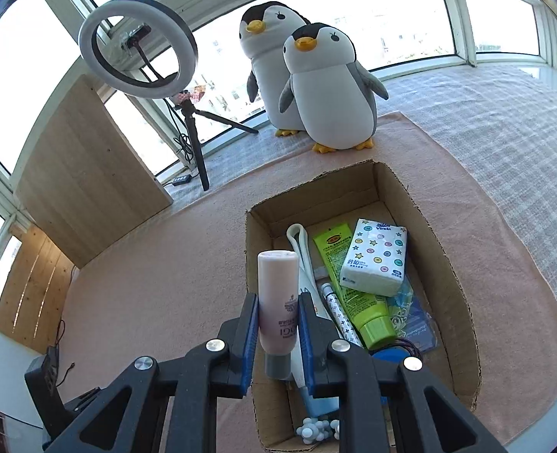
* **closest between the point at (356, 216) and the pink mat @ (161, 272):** point at (356, 216)
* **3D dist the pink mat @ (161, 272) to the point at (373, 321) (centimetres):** 37
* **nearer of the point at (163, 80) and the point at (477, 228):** point at (477, 228)
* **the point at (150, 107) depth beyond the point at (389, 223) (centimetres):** 20
